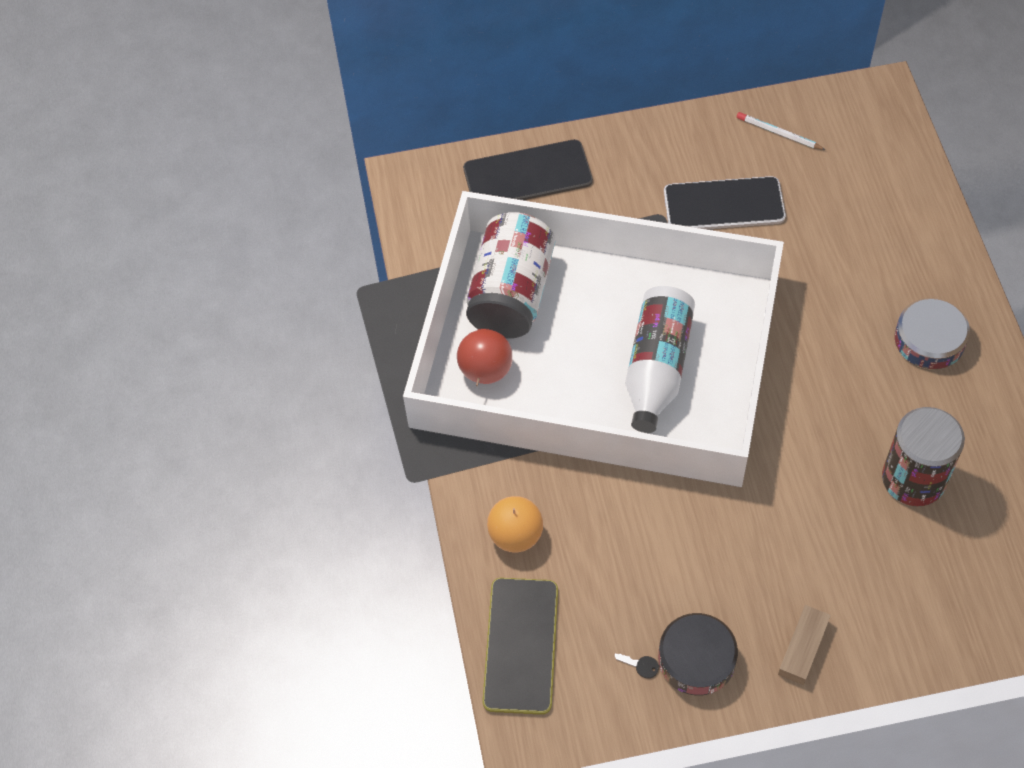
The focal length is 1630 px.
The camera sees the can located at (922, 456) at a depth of six feet.
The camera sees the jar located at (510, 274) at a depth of six feet.
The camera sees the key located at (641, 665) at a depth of six feet.
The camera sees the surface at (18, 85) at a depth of ten feet.
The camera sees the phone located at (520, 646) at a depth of six feet.
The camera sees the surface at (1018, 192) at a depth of ten feet.
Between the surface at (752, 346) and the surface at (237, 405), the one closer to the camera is the surface at (752, 346).
